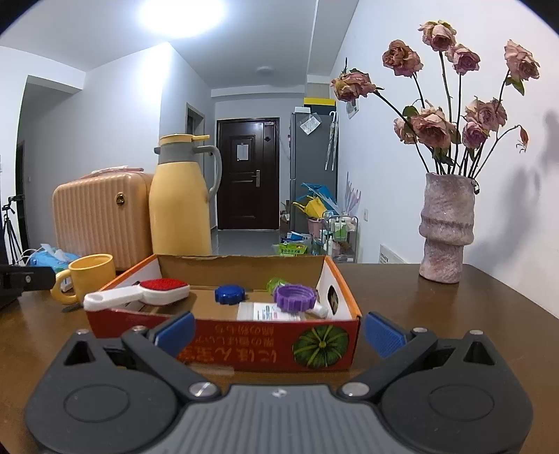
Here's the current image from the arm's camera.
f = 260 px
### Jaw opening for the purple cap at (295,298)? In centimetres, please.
About 5.3 cm, judging by the image.

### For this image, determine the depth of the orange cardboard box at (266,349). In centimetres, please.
Maybe 25.5 cm.

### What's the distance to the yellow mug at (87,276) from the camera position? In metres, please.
I'd estimate 0.361 m.

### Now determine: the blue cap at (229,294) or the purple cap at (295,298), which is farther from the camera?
The more distant is the blue cap.

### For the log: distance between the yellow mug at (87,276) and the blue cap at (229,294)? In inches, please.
Best guess: 10.2 in.

